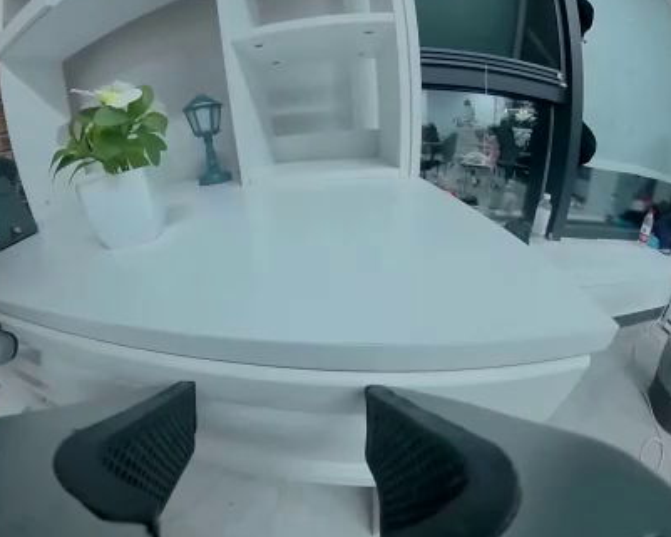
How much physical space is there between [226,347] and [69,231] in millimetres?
378

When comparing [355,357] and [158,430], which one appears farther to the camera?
[355,357]

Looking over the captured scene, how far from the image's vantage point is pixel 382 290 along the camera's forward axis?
0.129 meters

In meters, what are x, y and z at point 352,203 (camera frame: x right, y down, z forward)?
(0.019, -0.069, 0.269)

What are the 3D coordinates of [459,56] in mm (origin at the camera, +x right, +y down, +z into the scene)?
(496, -764, 755)

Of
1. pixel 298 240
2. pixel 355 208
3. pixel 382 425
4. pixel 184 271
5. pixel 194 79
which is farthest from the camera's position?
pixel 194 79

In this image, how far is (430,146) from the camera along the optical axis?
3.418 feet

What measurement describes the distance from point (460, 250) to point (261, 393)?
15.0cm

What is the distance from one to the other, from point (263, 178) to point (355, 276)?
14.28 inches

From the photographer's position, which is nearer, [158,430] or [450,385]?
[158,430]

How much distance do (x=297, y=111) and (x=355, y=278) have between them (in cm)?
65.5

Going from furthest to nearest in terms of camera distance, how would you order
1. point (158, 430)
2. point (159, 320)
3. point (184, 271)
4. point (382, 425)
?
point (184, 271), point (159, 320), point (382, 425), point (158, 430)

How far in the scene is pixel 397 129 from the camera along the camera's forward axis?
1.266ft

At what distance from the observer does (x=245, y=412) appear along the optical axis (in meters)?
0.099

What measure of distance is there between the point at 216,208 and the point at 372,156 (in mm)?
422

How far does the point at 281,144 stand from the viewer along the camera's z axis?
0.567 m

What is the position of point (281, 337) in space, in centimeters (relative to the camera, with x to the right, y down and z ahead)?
(-2.1, 2.8, 9.8)

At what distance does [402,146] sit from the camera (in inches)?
15.02

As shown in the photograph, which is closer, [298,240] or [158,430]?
[158,430]

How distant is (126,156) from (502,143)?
53.71 inches

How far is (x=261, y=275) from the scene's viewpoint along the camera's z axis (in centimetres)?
14.0

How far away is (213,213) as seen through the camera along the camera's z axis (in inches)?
10.23

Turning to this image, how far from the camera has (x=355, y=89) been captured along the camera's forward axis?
588 mm
